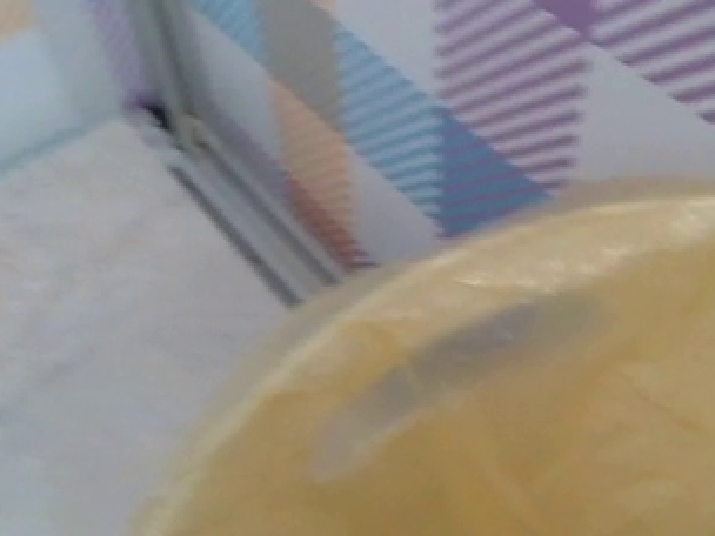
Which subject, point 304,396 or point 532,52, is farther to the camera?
point 532,52

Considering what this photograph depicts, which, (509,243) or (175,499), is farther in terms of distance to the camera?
(509,243)

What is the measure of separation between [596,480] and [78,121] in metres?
0.533

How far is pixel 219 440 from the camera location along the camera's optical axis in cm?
18.6

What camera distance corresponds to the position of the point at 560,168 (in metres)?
0.388

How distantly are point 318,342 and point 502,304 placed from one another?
0.051 metres

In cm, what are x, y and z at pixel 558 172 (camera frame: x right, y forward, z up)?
(8.6, 39.0, 4.0)

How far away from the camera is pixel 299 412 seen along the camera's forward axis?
0.671 ft

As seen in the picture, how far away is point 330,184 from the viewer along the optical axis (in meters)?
0.617

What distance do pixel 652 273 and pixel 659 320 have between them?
0.019 metres

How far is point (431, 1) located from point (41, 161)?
1.229 ft

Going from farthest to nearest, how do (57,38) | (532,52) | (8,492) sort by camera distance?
1. (57,38)
2. (8,492)
3. (532,52)

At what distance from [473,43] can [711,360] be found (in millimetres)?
197

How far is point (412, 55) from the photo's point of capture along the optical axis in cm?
44.4

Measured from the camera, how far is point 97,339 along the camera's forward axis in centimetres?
57.4

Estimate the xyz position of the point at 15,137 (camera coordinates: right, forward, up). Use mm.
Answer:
(-242, 684, 92)

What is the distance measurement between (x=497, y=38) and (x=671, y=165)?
9.6 cm

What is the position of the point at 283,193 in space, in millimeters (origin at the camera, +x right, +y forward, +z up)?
(-54, 703, 55)

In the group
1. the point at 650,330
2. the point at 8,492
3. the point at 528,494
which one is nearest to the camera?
the point at 650,330

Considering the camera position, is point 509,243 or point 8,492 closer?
point 509,243

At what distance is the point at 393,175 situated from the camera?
20.85 inches

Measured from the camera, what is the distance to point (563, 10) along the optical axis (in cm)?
33.7

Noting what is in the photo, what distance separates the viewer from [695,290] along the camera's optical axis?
23.1cm
